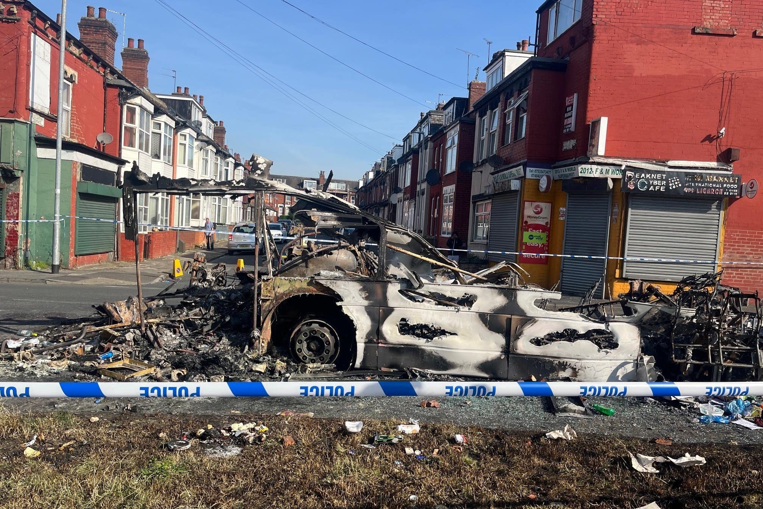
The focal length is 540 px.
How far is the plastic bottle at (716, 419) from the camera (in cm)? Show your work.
Edge pixels: (698, 419), (730, 419)
Actual size ≈ 30.2 cm
Size in pixels = 730 − 698 = 32 px
Depth = focal length × actual size / size in pixels = 540 × 30.2 / 32 = 509.6 cm
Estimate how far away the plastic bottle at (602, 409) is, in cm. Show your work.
Edge pixels: (592, 406), (614, 413)
Actual size ≈ 23.1 cm
Size in pixels = √((614 − 592)² + (413 − 406)²) = 23 px
Depth = focal length × actual size / size in pixels = 540 × 23.1 / 23 = 542.3 cm
